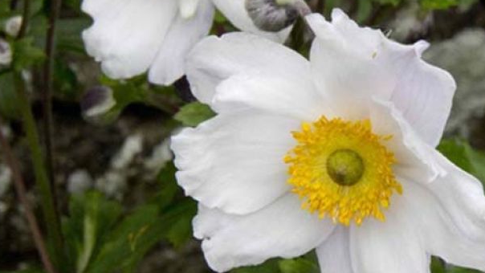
### Of the two, the white anemone flower at (332, 163) and the surface at (126, 222), which one is farther back? Reply in plain English.
The surface at (126, 222) is the more distant one.

### Could you estimate how far the yellow stamen ring at (342, 169) is from the camera in millimeters? Reply in plain English.
It's about 434 mm away.

### need distance the yellow stamen ring at (342, 169) to the surface at (463, 246)
Measure in millimeters. Reply in plain English.
About 32 mm apart.

